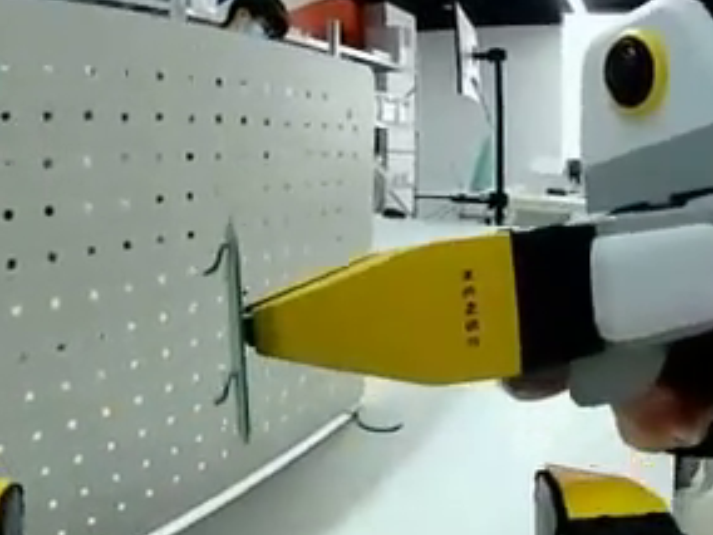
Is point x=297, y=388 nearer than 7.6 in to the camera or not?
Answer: nope
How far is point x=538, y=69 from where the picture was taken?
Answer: Roughly 190.1 in from the viewpoint.
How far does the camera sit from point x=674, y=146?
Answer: 5.2 in.
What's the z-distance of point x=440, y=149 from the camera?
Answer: The depth is 198.5 in.
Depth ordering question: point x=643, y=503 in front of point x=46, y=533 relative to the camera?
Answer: yep
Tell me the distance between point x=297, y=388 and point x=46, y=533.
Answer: They're about 10.3 in apart.
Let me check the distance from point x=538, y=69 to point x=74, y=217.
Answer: Just about 210.4 in.
